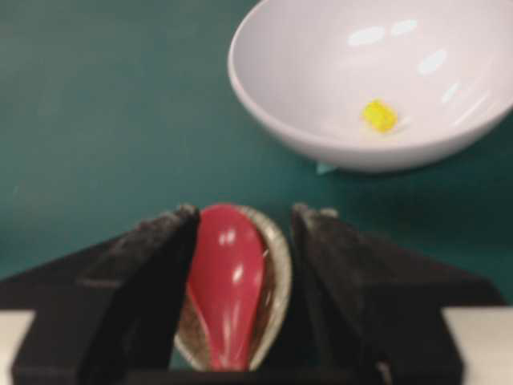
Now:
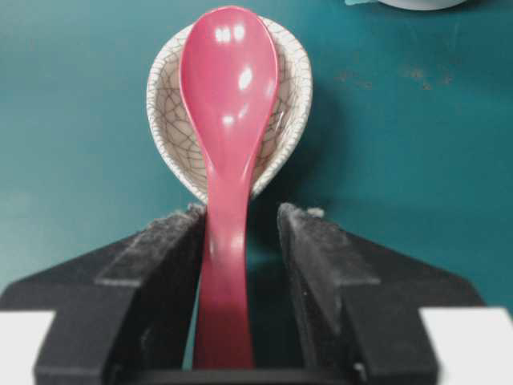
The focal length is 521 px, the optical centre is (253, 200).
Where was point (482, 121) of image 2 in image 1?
hidden
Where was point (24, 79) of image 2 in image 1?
hidden
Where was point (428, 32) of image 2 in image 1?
[388, 193]
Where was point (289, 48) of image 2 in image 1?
[270, 237]
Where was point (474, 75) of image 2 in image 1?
[429, 231]
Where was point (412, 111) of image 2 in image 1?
hidden
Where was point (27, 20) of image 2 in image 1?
[58, 211]
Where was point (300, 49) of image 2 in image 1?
[278, 238]
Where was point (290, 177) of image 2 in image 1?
[282, 342]
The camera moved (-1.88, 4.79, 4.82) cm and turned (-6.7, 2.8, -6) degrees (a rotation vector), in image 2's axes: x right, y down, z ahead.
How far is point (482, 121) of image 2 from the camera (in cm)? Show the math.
In image 1: hidden, so can't triangulate
Estimated depth ≈ 21.5 cm
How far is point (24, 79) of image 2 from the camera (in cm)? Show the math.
In image 1: hidden, so can't triangulate
Estimated depth ≈ 24.3 cm
